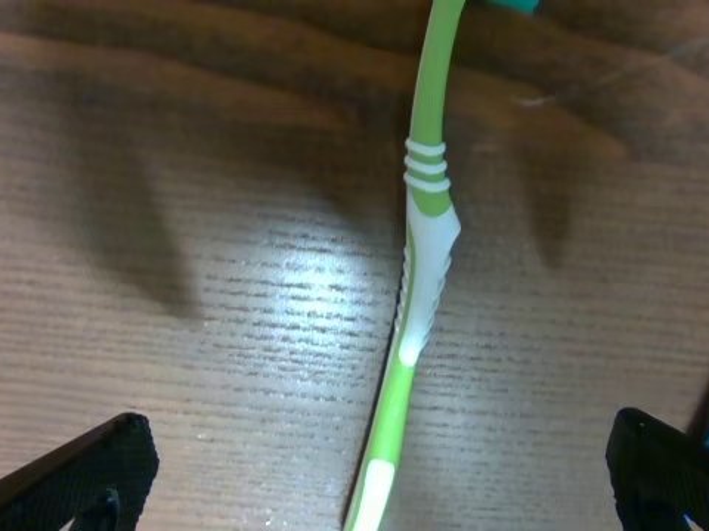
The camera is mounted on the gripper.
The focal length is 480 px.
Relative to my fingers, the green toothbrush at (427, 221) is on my right.
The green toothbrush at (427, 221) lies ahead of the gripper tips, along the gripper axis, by 22 mm.
